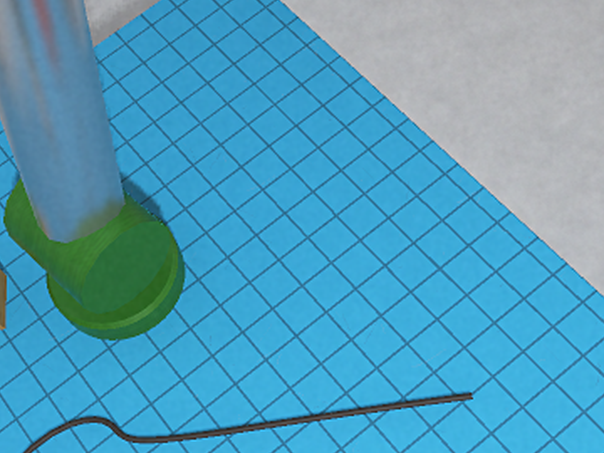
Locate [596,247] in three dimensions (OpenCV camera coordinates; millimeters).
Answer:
(550, 40, 1680)

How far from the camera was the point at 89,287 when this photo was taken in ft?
2.16

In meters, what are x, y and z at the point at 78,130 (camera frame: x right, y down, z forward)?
(-0.144, -0.062, 0.566)

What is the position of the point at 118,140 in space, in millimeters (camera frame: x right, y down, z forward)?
(-179, -84, 857)

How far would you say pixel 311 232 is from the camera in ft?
2.59

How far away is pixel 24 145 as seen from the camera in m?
0.57

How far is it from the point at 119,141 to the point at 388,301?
1.008 ft

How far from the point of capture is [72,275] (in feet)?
2.15

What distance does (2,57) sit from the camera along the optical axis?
50.8 centimetres

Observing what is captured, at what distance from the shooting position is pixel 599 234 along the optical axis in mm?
1692

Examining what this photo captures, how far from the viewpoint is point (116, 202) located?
2.135ft

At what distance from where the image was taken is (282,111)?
33.53 inches

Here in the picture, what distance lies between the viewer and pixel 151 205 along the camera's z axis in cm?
82.0
